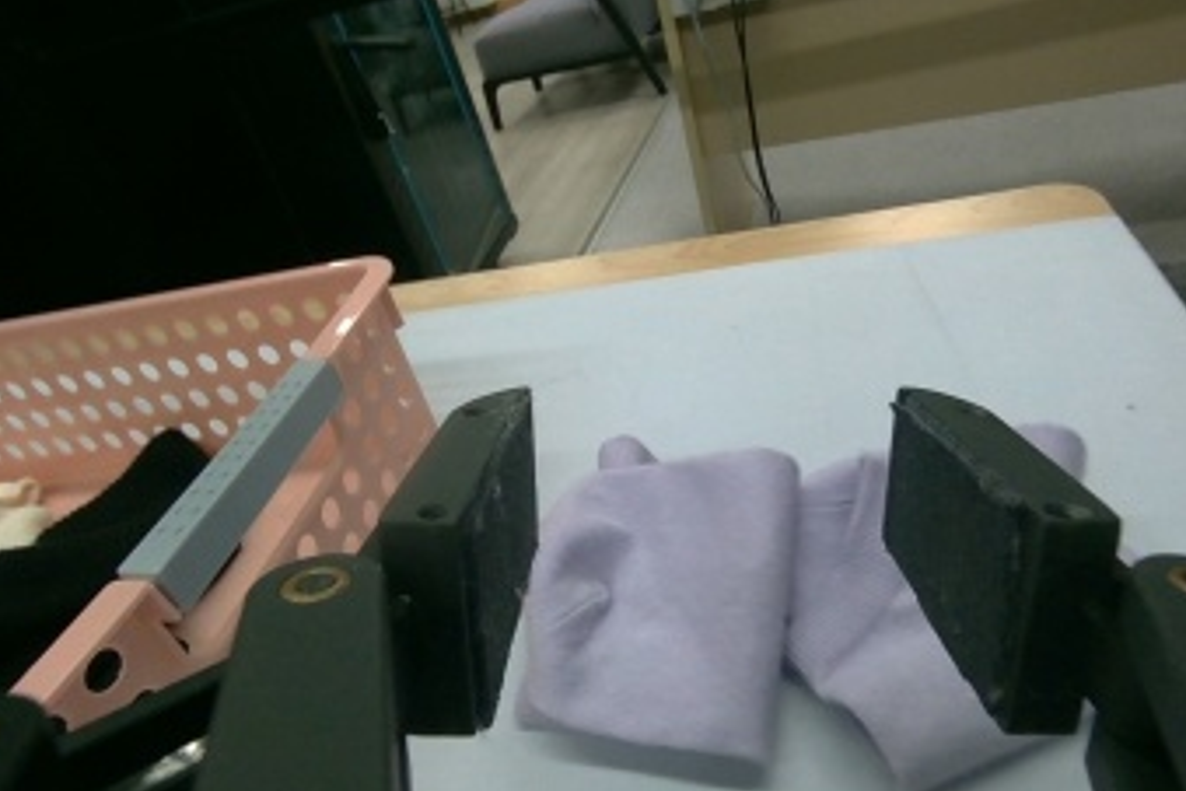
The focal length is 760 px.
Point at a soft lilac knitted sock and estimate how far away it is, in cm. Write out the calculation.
Location: (662, 572)
Opposite edges: (639, 742), (675, 465)
Size in pixels = √((675 − 639)² + (742 − 465)²) = 279 px
True size ≈ 7.7 cm
Distance from the camera = focal length × true size ÷ size in pixels = 760 × 7.7 ÷ 279 = 21.0 cm
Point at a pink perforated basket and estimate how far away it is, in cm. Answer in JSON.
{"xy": [50, 390], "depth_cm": 32.8}
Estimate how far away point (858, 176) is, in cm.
203.4
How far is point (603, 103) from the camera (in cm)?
315.5
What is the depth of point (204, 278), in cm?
145.0
